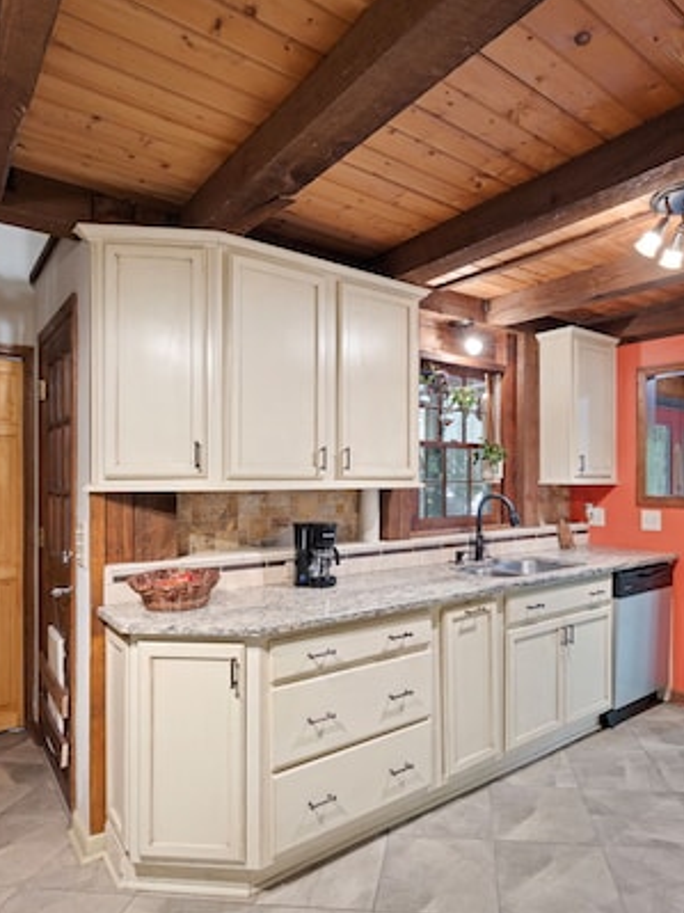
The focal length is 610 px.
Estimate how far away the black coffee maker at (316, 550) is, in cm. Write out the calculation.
Endpoints: (316, 521), (316, 587)
Physical size ≈ 28.8 cm
Apparent size = 587 − 521 = 66 px
Depth = focal length × physical size / apparent size = 610 × 28.8 / 66 = 266.2 cm
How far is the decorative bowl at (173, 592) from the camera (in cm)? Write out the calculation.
Endpoints: (127, 583), (219, 579)
Physical size ≈ 32.7 cm
Apparent size = √((219 − 127)² + (583 − 579)²) = 92 px
Depth = focal length × physical size / apparent size = 610 × 32.7 / 92 = 216.8 cm
